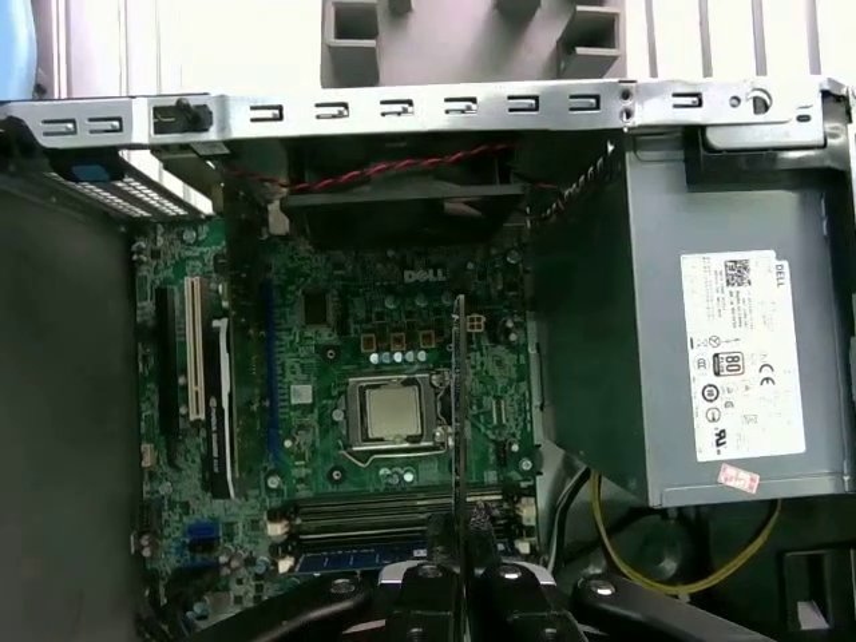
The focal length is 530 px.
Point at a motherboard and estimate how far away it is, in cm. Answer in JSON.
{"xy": [298, 400], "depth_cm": 33.1}
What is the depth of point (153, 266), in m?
0.330
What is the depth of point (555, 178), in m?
0.250
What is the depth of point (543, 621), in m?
0.095
